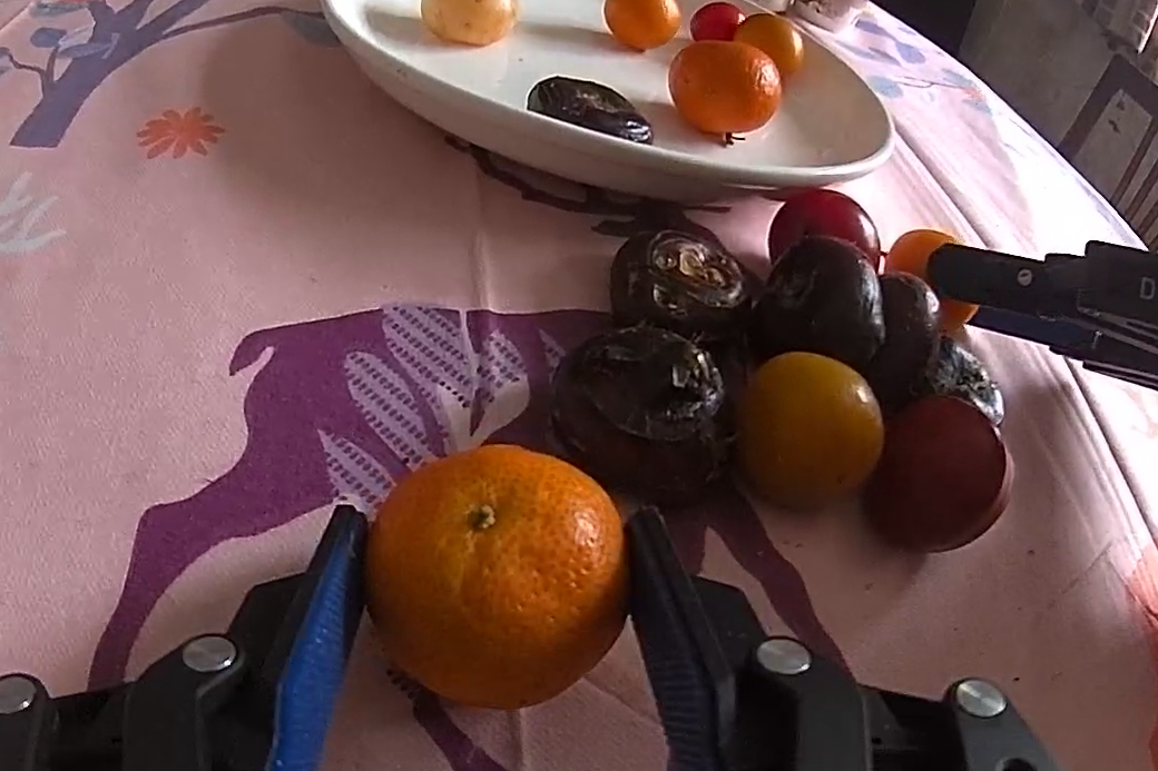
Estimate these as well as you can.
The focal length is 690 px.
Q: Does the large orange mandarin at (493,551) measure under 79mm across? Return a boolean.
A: true
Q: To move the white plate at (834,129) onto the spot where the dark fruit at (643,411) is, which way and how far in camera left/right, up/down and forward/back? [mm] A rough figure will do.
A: 124mm left, 116mm down, 130mm back
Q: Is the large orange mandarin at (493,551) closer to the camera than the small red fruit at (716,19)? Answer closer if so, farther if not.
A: closer
